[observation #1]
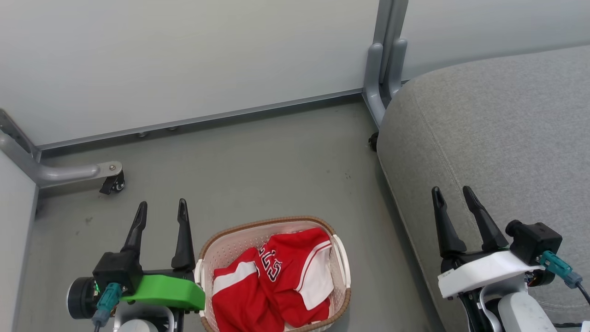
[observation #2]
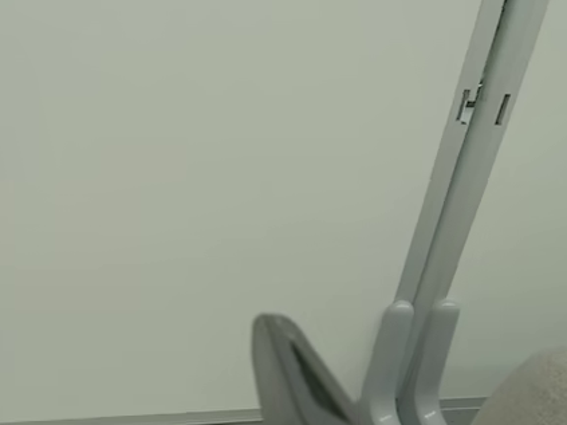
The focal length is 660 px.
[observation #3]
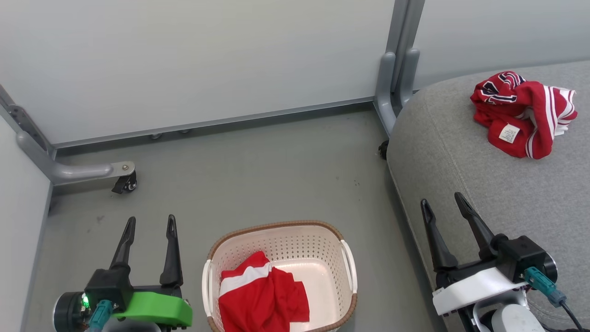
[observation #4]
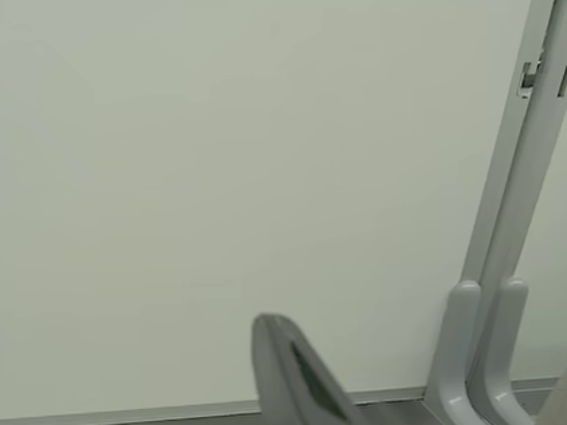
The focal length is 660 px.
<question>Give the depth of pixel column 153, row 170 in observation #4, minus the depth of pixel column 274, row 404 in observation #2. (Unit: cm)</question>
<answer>60.1</answer>
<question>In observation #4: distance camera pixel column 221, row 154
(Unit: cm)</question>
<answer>71.9</answer>
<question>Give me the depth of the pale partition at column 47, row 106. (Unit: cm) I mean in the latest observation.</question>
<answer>62.8</answer>
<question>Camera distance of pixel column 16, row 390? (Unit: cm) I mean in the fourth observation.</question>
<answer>71.5</answer>
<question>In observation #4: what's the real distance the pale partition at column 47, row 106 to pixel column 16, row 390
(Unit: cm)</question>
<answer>33.7</answer>
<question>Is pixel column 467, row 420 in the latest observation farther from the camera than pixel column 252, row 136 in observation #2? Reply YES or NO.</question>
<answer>YES</answer>
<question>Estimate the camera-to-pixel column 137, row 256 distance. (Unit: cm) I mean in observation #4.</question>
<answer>71.8</answer>
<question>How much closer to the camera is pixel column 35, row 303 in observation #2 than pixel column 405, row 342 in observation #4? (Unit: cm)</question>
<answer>22.6</answer>
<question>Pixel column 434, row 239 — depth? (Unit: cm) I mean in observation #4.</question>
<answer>86.1</answer>
